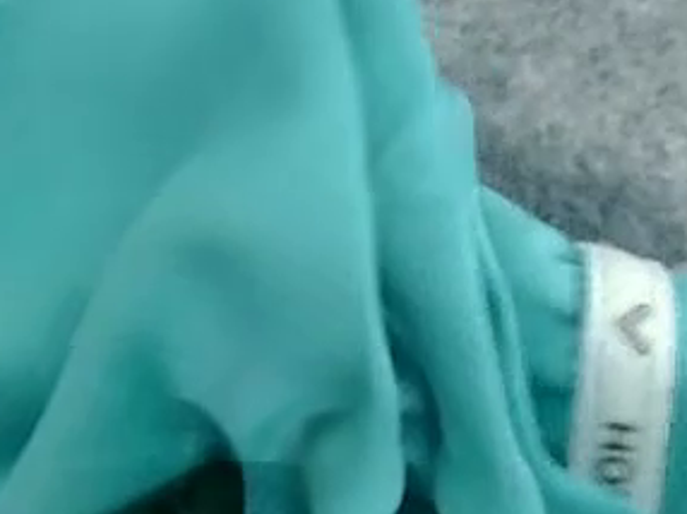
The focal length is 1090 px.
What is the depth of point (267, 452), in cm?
12.1
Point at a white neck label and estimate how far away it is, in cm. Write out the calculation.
Pixel: (625, 375)
Edges: (581, 378), (674, 383)
Size in pixels = √((674 - 581)² + (383 - 378)²) = 93 px
True size ≈ 1.1 cm
Depth = focal length × true size / size in pixels = 1090 × 1.1 / 93 = 12.9 cm
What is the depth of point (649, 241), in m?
0.149
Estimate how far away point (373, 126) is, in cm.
12.3
